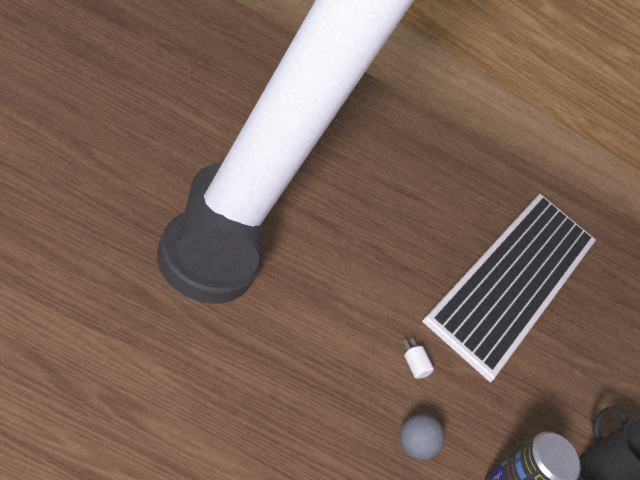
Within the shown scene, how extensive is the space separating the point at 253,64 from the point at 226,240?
1.736 ft

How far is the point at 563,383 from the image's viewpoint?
3.843 ft

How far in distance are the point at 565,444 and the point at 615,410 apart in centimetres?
17.0

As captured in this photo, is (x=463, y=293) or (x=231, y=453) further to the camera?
(x=463, y=293)

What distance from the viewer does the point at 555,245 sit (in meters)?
1.341

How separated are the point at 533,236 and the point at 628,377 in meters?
0.275

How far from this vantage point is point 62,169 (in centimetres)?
106.7

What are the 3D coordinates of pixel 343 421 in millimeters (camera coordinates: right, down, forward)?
(30, 231, 987)

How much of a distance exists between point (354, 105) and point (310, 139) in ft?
1.914

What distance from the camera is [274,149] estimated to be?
843mm

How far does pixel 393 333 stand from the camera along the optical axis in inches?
43.59

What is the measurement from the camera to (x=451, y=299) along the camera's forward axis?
116.8cm

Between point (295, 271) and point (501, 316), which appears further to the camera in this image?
point (501, 316)

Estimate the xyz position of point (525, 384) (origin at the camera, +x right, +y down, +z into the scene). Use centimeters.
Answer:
(30.3, 21.3, 114.1)

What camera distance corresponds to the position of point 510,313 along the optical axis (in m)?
1.196

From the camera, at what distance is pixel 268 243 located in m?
1.123

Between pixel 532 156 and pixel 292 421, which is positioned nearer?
pixel 292 421
